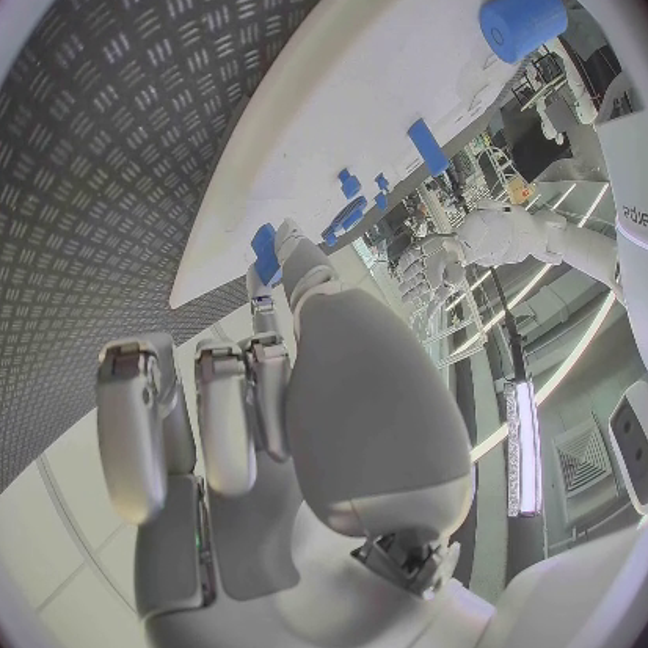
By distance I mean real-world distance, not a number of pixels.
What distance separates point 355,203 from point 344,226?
0.104 feet

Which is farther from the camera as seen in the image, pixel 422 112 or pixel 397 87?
pixel 422 112

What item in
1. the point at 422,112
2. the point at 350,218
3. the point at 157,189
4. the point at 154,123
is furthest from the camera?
the point at 350,218

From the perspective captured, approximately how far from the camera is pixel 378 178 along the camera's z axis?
24.4 cm

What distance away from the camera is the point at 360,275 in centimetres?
155.8

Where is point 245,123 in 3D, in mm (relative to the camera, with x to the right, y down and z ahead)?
(-31, -64, 66)

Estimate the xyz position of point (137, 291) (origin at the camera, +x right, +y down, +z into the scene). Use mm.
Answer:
(-118, -16, 102)

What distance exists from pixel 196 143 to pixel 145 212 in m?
0.034

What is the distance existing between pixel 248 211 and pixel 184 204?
0.133 feet

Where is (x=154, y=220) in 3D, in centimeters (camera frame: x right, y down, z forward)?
(-7.9, -3.8, 7.5)

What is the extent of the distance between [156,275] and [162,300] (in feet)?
0.123

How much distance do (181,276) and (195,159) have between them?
0.262 ft

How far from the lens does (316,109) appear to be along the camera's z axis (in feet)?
0.213

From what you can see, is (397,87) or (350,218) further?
(350,218)

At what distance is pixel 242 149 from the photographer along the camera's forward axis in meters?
0.072

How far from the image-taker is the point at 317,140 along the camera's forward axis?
0.280ft

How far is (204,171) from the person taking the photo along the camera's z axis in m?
0.077

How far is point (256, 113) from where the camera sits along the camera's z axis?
0.207 ft

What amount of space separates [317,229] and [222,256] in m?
0.161

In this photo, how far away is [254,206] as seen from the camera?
114 mm

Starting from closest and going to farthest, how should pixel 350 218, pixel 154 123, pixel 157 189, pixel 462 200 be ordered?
pixel 154 123
pixel 157 189
pixel 350 218
pixel 462 200

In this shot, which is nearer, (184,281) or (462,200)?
(184,281)

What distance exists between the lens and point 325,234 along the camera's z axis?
30.8cm
